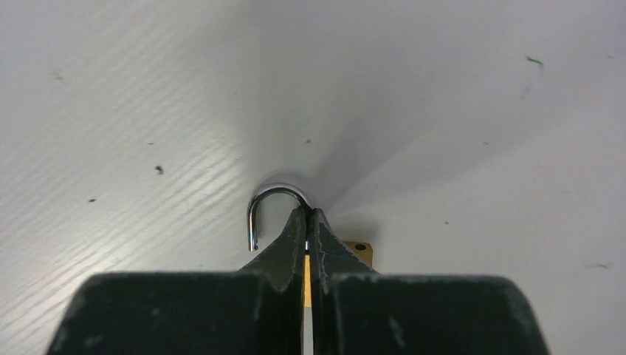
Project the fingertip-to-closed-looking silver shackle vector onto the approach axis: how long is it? 5mm.
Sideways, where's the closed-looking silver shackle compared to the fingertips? Left: 13mm.
